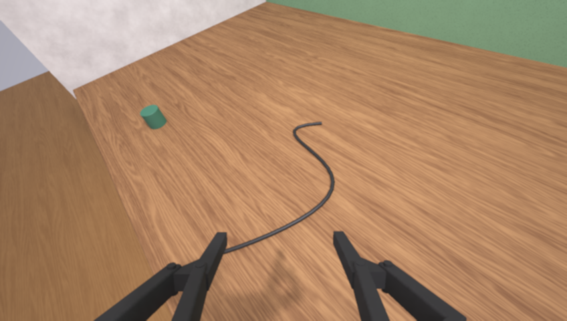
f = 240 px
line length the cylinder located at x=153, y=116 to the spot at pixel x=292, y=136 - 32.2 cm
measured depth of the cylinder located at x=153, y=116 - 54.5 cm
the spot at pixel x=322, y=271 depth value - 31.1 cm
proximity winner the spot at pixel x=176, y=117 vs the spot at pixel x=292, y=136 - the spot at pixel x=292, y=136
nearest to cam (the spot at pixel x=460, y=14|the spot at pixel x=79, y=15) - the spot at pixel x=460, y=14
